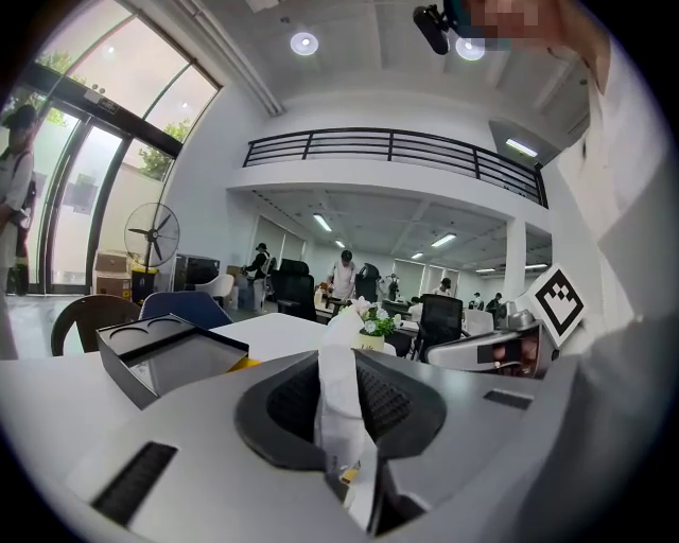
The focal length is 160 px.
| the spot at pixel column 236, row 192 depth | 3041 mm |
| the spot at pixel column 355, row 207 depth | 3467 mm |
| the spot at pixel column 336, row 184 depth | 2258 mm |
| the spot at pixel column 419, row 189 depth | 1941 mm |
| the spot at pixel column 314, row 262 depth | 5502 mm |
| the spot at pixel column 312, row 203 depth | 3706 mm |
